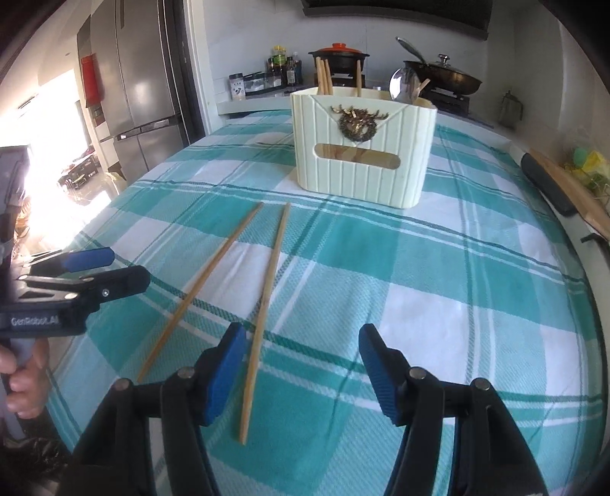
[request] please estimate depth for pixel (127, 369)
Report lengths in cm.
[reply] 13.9 cm
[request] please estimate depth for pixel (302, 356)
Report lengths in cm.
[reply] 15.1 cm
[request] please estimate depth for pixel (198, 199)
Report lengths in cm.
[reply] 30.3 cm
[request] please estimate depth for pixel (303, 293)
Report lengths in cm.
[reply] 18.7 cm
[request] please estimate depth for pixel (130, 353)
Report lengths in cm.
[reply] 14.9 cm
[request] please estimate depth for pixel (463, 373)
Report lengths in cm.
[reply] 12.6 cm
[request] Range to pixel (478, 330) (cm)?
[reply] 14.6 cm
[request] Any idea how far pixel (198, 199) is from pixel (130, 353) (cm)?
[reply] 22.8 cm
